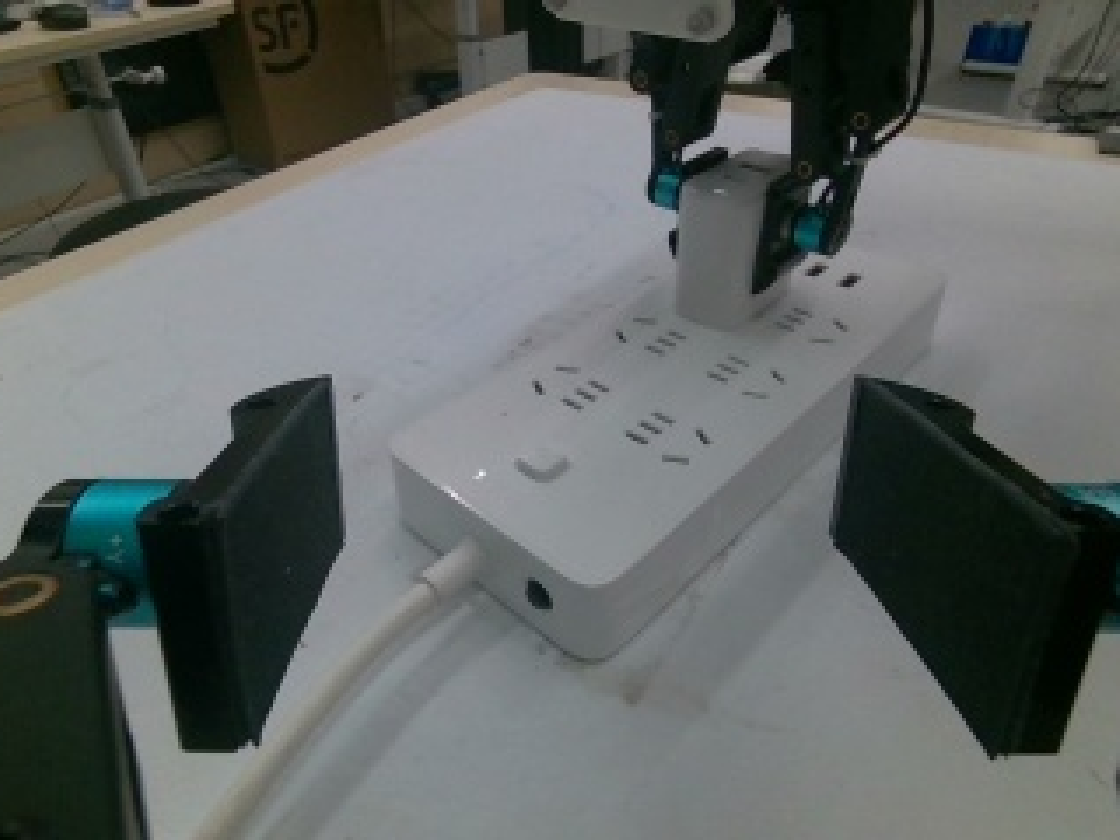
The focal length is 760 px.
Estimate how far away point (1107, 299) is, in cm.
33.2
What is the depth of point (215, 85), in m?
2.471
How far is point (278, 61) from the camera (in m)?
2.347
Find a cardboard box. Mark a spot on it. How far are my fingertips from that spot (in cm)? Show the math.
Where the fingertips would meet: at (589, 433), depth: about 11.2 cm
Cardboard box: at (295, 47), depth: about 237.7 cm
Ahead = object depth - fingertip depth = 237.7 - 11.2 = 226.5 cm
Right of the fingertips: about -72.2 cm
Down from the fingertips: about -117.5 cm
Total distance = sqrt(ahead^2 + right^2 + down^2) = sqrt(226.5^2 + (-72.2)^2 + (-117.5)^2) = 265.2 cm
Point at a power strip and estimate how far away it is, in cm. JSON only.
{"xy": [607, 463], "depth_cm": 21.6}
